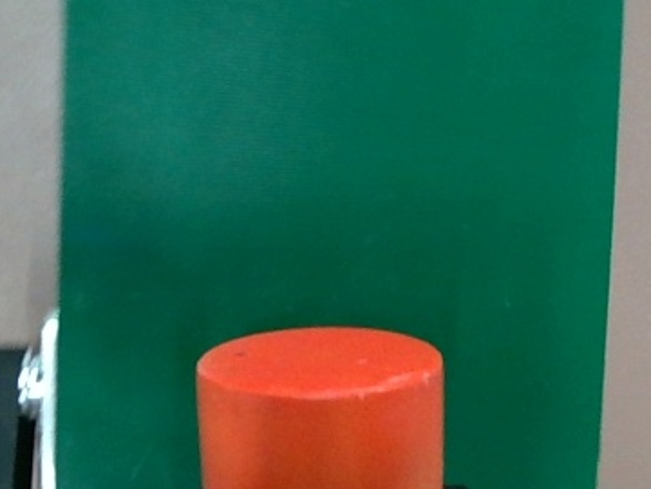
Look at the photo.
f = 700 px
Identify the one closer to the camera: the spot at pixel x=380, y=281 or the spot at pixel x=216, y=373.
=> The spot at pixel x=216, y=373.
Which sits closer to the camera, the spot at pixel x=451, y=192 or the spot at pixel x=11, y=239, in this frame?
=> The spot at pixel x=451, y=192.
What distance separates the spot at pixel x=371, y=404 from the camera?
=> 11.4 cm.
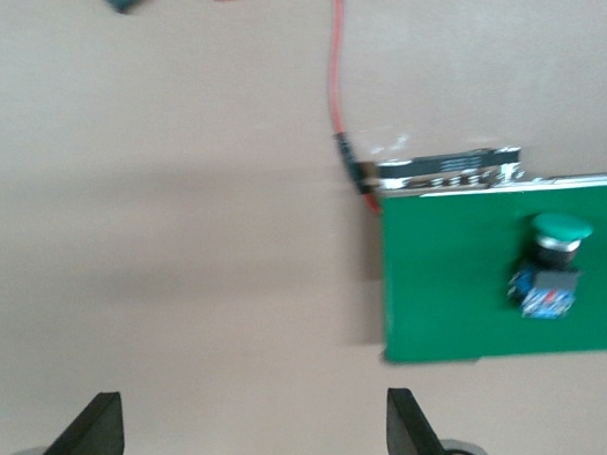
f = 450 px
Identify the one closer to the camera: the spot at pixel x=193, y=69 or the spot at pixel x=475, y=427.
=> The spot at pixel x=193, y=69.
Which sits closer to the camera, the spot at pixel x=189, y=398 or the spot at pixel x=535, y=61, in this frame?
=> The spot at pixel x=535, y=61.
What distance separates the spot at pixel x=168, y=146 from the camera?
=> 40.7 cm.
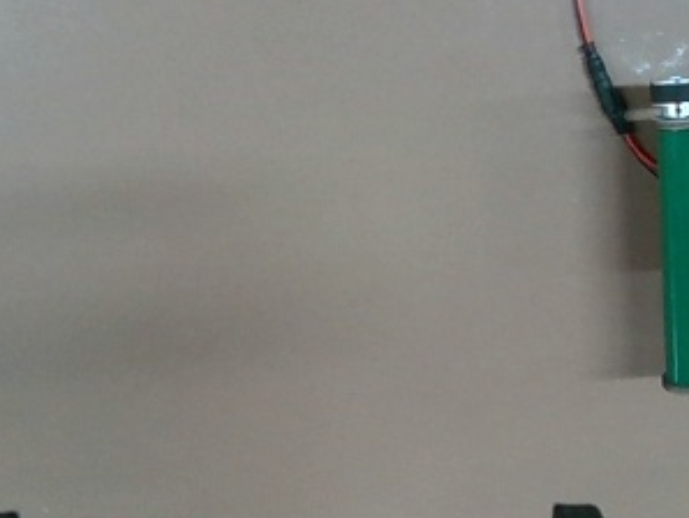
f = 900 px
What distance separates the spot at pixel x=477, y=65 from the camera?
=> 54.1 cm.
